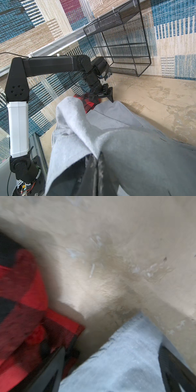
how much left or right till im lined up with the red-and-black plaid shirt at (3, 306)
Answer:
68 mm left.
